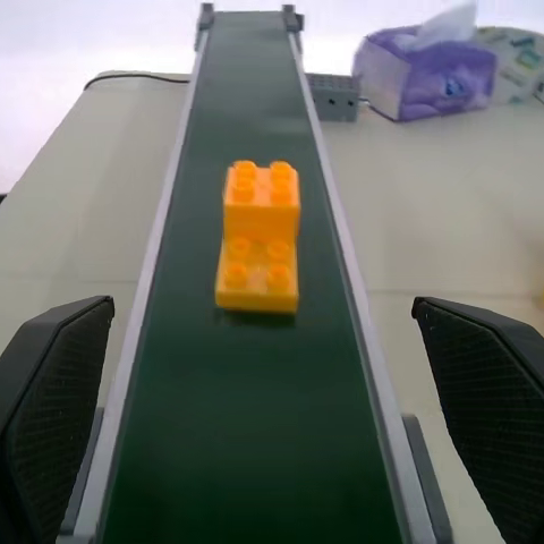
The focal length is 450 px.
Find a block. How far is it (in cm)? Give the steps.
Location: (258, 236)
Endpoints: (256, 312), (260, 167)
Size in the image = sqrt((260 - 256)^2 + (312 - 167)^2) = 145 px
Actual size ≈ 5.6 cm
Distance from the camera = focal length * actual size / size in the image = 450 * 5.6 / 145 = 17.4 cm
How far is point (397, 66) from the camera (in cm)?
45.0
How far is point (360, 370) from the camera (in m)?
0.148
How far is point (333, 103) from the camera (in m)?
0.466
